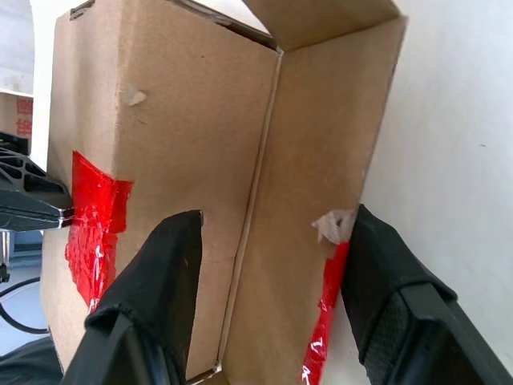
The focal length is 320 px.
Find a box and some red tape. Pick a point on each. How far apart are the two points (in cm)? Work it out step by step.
Box: pixel (180, 100), depth ~ 9.5 cm
Red tape: pixel (100, 196), depth ~ 9.7 cm
Difference across the image ~ 3.8 cm
Depth difference = 9.7 - 9.5 = 0.2 cm
Straight-line distance = sqrt(difference across the image**2 + depth difference**2) = sqrt(3.8**2 + 0.2**2) = 3.8 cm
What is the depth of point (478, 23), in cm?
8.4
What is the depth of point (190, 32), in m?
0.091
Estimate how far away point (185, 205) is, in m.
0.107
